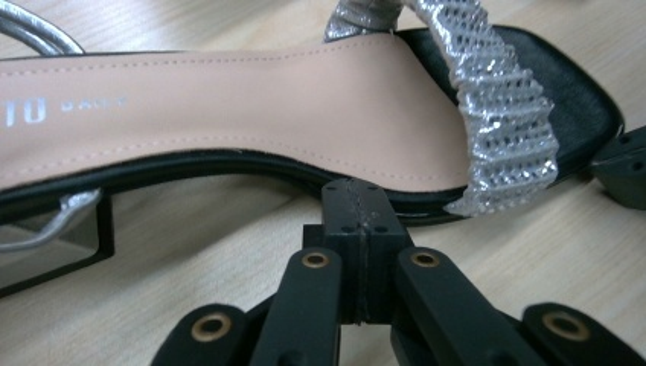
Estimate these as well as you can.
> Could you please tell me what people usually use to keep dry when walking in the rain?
An umbrella or a raincoat.
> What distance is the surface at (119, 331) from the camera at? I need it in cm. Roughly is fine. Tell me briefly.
Maybe 10 cm.
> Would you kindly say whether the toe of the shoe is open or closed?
It is open.
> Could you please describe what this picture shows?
A black sandal with a beige insole and sparkly silver straps rests on a light wood-look surface, with black jointed gripper parts in front of it.
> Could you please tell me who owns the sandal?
I'm sorry, but the photo doesn't show who owns it.
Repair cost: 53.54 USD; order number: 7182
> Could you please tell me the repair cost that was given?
The repair cost given is 53.54 USD.
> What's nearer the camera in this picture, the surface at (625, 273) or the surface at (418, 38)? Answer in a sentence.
That's the surface at (625, 273).
